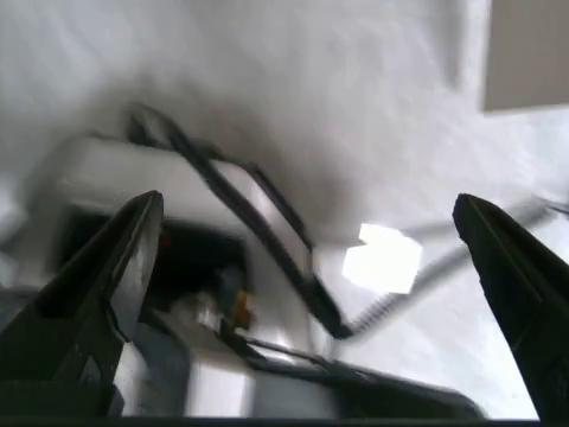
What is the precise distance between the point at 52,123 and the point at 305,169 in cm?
52.4

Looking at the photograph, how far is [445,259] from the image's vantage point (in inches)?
29.90

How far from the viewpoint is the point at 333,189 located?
0.76 metres

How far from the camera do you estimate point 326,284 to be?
791mm

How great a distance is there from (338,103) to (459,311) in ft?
1.54

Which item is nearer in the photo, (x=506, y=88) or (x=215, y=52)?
(x=506, y=88)

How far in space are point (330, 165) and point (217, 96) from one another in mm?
254

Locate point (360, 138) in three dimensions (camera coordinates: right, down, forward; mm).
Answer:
(145, -143, 741)

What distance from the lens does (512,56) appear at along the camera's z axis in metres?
0.48

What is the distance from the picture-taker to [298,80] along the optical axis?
0.73m

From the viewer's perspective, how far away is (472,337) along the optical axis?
775 mm

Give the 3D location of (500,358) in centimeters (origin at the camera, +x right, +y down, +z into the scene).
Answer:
(43.4, 29.1, 77.8)

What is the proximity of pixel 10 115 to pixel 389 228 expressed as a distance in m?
0.81

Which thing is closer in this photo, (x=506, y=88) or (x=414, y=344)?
(x=506, y=88)

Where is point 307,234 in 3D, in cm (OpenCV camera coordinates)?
(4.6, 4.1, 77.5)

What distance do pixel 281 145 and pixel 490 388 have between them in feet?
2.13

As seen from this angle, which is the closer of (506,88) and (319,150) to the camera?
(506,88)

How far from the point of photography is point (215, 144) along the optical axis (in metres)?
0.76

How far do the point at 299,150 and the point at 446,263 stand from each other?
0.36 metres

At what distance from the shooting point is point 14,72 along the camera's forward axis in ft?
2.58

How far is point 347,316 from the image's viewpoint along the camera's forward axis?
79.9 centimetres
